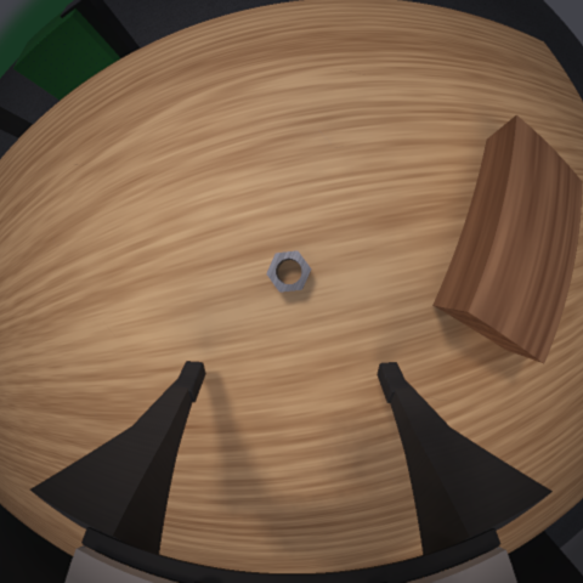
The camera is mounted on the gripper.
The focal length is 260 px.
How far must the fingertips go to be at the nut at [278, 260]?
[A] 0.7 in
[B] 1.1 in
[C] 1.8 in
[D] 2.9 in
[C]
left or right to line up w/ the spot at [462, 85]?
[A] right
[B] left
[A]
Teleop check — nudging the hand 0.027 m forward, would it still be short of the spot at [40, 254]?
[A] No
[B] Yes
[B]
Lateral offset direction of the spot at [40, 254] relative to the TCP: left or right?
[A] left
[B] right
[A]
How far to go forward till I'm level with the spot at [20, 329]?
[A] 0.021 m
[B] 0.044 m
[A]
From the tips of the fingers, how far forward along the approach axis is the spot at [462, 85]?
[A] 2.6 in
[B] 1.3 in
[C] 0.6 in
[A]
